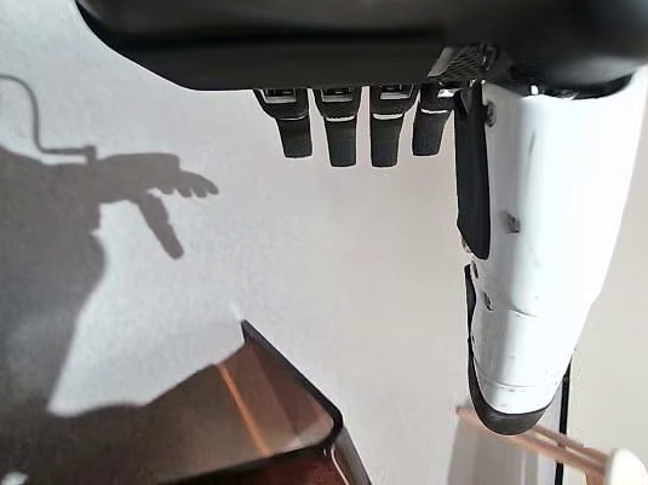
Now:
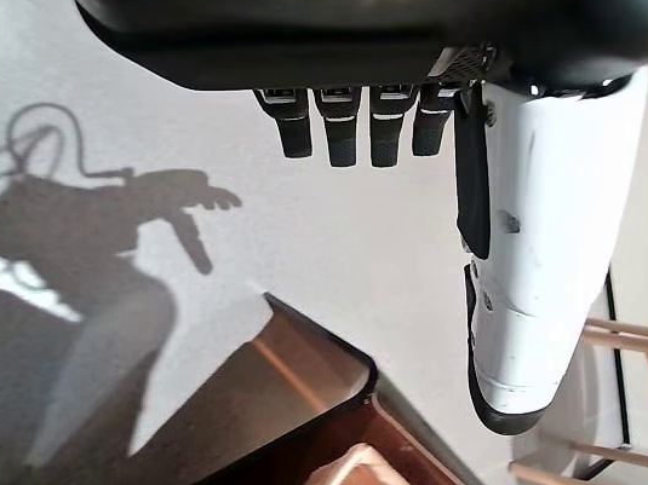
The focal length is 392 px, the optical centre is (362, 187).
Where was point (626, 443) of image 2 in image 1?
out of view
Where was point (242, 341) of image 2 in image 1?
[208, 362]
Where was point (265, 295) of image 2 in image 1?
[241, 321]
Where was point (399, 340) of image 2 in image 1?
[353, 400]
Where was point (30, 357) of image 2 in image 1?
[14, 326]
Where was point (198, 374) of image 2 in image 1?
[158, 383]
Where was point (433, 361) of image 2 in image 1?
[381, 429]
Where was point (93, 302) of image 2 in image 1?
[87, 289]
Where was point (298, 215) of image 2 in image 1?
[292, 254]
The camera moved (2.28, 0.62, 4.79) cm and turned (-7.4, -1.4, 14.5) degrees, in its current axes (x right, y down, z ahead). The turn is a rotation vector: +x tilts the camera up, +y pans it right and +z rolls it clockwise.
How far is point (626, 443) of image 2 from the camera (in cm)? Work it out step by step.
In image 1: out of view, so can't triangulate
Depth by eye ~ 114.5 cm
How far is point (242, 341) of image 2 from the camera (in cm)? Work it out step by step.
In image 1: (208, 362)
Lens distortion: small
With the camera's turn undone = (208, 362) rotated by (7.4, 1.4, -14.5) degrees = (266, 333)
Shift in x = 266 - 242 = 24 px
Pixels from centre = 266 - 362 = -96 px
Depth = (focal length * move right - pixels from centre * move ahead) / shift = (392 * 2.28 - (-96) * 4.79) / 24 = (893.76 - (-459.84)) / 24 = 1353.6 / 24 = 56.4 cm
